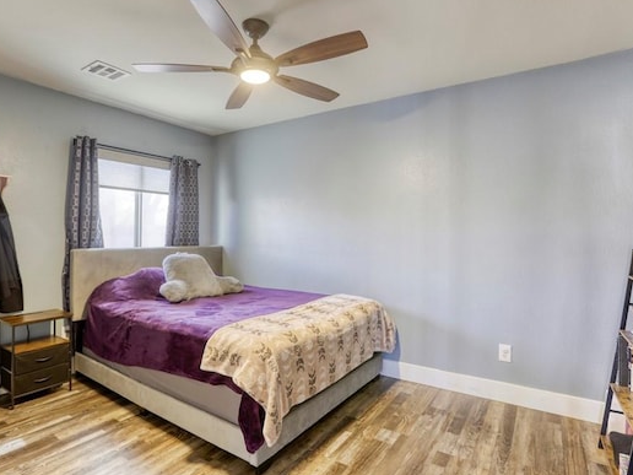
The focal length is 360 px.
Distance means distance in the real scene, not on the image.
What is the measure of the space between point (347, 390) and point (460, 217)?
5.53 feet

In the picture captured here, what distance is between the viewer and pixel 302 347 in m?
2.23

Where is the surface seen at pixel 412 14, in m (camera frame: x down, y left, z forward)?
(-1.30, -0.56, 2.06)

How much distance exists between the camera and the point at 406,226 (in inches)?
130

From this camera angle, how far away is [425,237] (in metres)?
3.21

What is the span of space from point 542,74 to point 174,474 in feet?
12.0

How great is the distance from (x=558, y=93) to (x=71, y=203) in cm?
420

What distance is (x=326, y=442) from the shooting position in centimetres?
232

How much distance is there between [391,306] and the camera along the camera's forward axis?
11.1ft

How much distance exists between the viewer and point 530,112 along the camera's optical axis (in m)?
2.76

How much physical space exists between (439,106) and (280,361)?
2.50 m

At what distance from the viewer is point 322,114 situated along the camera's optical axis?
381 cm

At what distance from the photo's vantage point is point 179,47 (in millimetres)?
2465

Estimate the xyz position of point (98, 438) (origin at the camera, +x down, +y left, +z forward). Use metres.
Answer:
(1.29, 1.40, 2.34)

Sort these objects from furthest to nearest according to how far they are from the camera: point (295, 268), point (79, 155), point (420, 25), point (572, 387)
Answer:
point (295, 268), point (79, 155), point (572, 387), point (420, 25)

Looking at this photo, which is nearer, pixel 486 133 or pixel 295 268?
pixel 486 133

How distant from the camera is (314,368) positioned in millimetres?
2321

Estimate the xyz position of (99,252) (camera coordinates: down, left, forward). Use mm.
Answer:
(138, 2057, 3431)

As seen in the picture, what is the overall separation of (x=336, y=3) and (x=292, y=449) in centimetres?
263

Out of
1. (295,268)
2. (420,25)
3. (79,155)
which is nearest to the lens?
(420,25)

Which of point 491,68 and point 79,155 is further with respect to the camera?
point 79,155

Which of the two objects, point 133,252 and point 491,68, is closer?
point 491,68

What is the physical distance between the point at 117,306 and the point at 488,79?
3.60 meters
